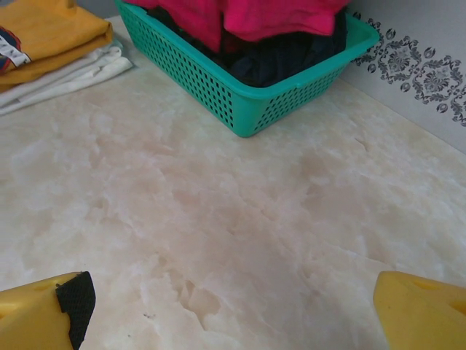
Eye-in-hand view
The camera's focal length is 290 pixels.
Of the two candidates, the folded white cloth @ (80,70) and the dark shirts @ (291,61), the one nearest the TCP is the dark shirts.
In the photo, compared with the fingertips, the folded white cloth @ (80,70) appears higher.
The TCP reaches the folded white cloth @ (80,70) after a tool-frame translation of 221 mm left, 34 mm up and 372 mm forward.
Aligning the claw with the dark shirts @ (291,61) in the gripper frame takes 74 mm right and 48 mm up.
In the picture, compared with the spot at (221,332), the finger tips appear higher.
